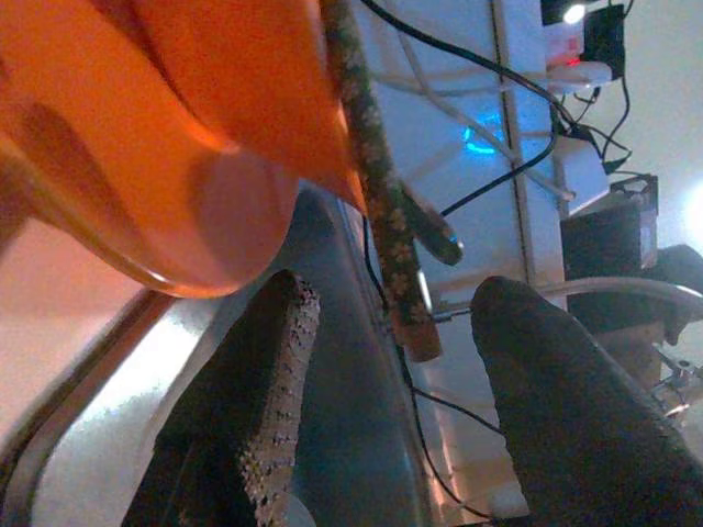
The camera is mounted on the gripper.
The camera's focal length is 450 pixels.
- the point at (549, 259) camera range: 0.532 metres.
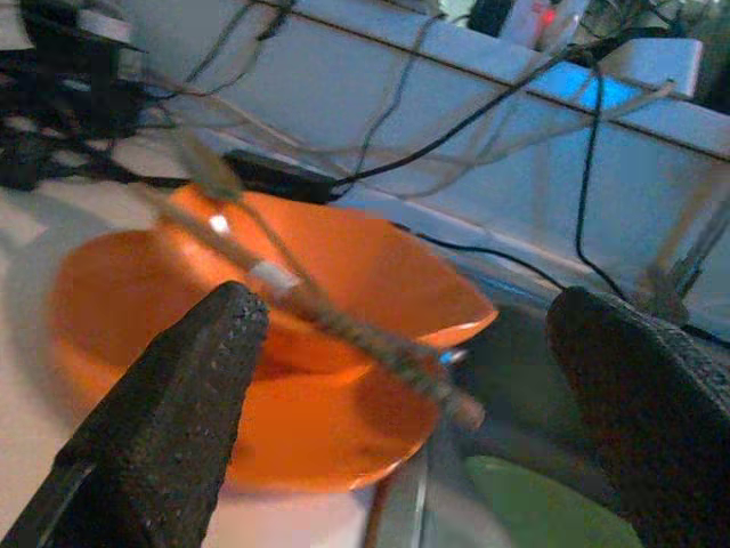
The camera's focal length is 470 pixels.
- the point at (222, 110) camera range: 0.568 metres.
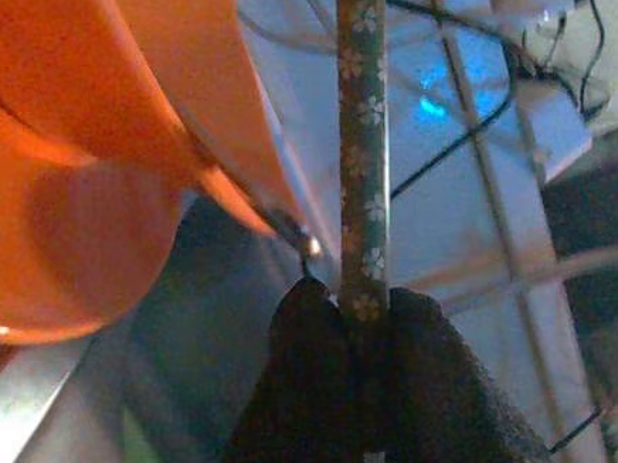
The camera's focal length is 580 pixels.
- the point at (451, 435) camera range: 0.064 metres.
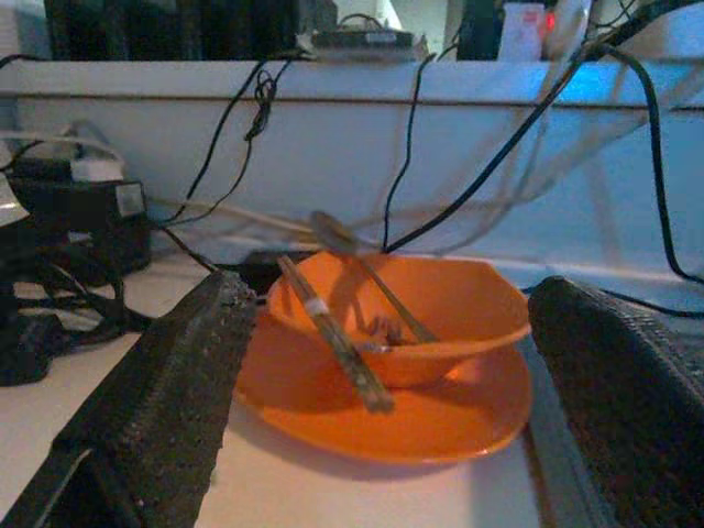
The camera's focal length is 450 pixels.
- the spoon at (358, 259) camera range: 0.401 metres.
